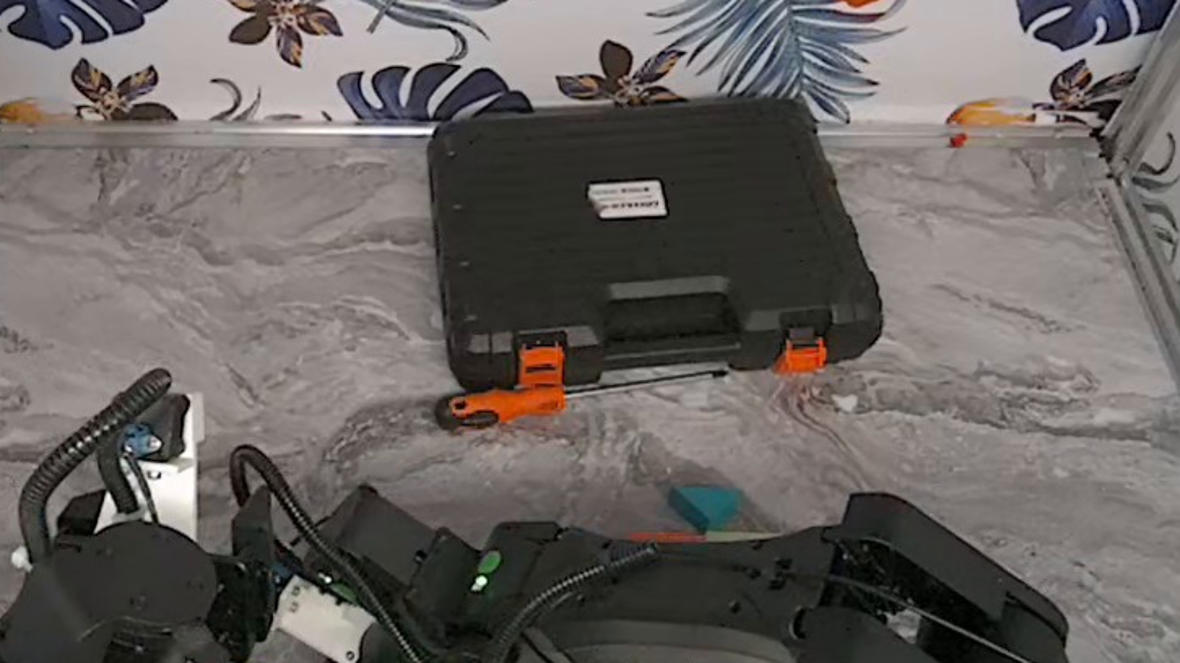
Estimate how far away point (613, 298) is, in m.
1.021
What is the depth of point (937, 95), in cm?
126.8
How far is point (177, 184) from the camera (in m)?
1.204
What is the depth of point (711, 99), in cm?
124.9
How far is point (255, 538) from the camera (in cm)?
62.0
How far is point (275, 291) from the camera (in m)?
1.124
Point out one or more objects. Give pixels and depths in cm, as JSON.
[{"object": "black plastic tool case", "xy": [585, 236], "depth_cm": 108.5}]
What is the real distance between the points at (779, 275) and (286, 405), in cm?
43.6
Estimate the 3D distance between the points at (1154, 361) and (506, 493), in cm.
59.1
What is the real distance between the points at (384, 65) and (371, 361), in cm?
32.4
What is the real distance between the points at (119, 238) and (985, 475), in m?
0.806
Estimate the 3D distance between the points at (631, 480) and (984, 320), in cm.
37.0
